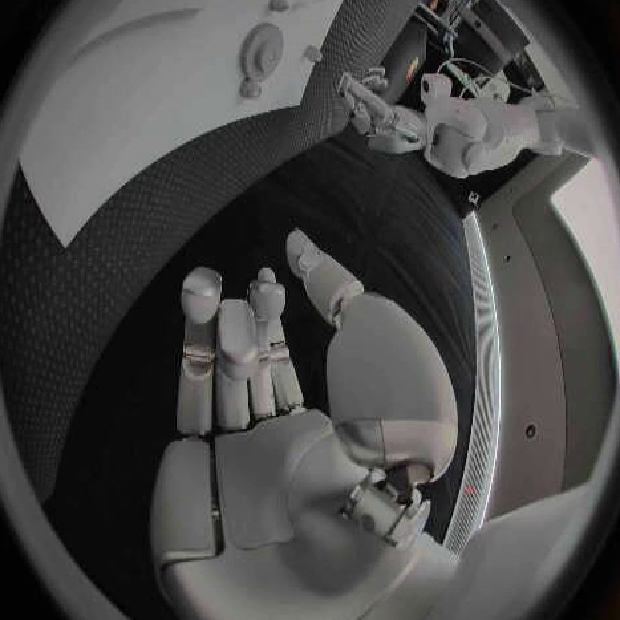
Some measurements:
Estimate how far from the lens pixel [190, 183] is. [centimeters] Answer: Roughly 18.6 cm
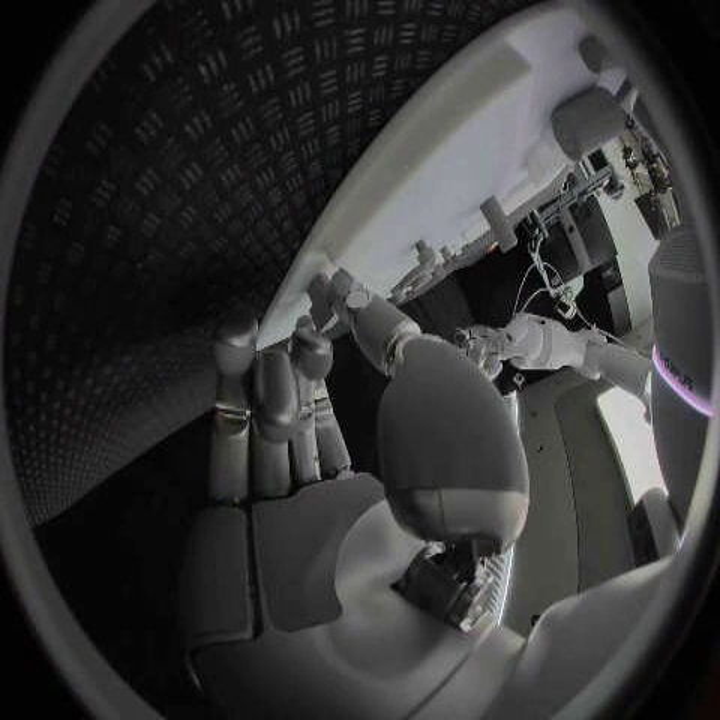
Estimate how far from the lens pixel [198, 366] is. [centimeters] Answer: Roughly 12.5 cm
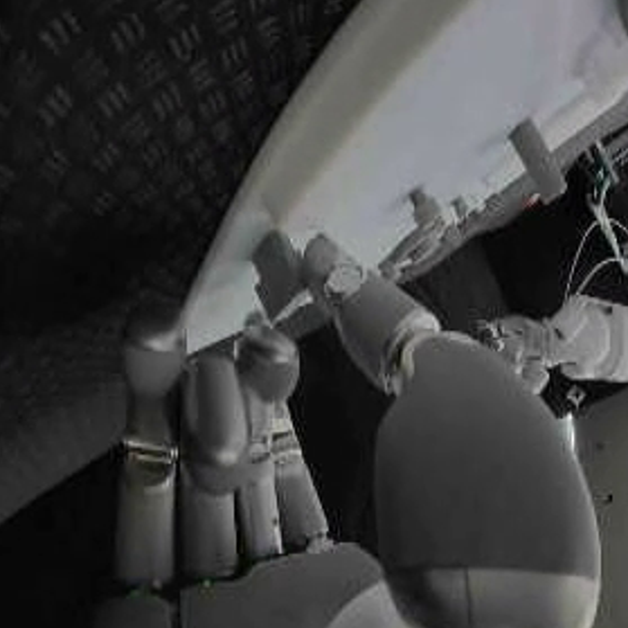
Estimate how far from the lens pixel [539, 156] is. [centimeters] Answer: Roughly 12.3 cm
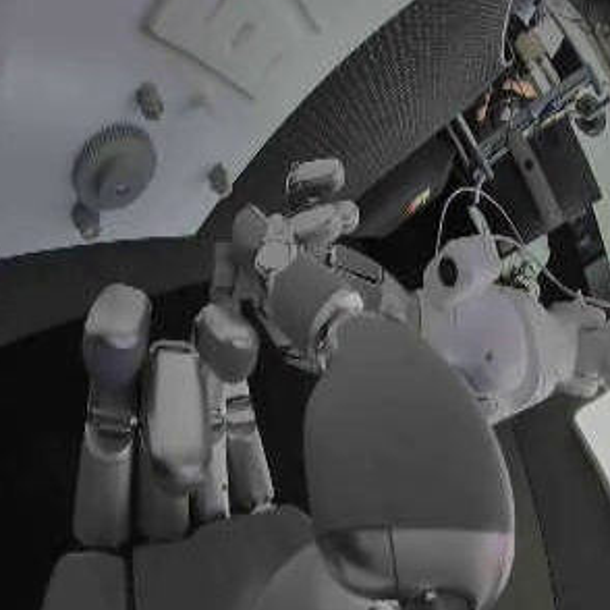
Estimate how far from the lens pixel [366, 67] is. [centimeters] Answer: Roughly 26.3 cm
